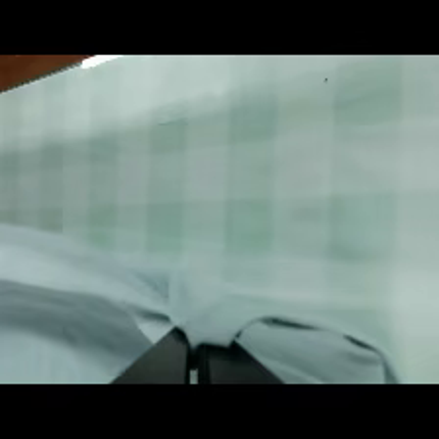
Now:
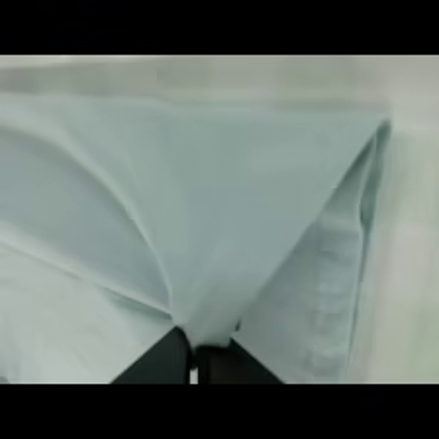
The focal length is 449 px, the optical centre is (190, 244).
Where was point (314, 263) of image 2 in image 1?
out of view
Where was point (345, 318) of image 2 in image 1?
out of view
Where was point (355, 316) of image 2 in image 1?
out of view
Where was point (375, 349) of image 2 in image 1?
out of view
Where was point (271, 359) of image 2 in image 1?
out of view
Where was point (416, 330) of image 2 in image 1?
out of view
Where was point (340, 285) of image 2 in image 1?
out of view
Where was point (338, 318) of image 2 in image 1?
out of view
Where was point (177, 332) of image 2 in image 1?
on the gripper
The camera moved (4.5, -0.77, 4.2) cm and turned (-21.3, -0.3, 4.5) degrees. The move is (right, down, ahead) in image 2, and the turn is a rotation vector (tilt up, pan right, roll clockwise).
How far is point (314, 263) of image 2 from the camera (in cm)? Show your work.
Match in image 1: out of view, so can't triangulate
Depth ≈ 24.1 cm
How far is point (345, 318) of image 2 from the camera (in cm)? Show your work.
Match in image 1: out of view, so can't triangulate
Depth ≈ 23.7 cm
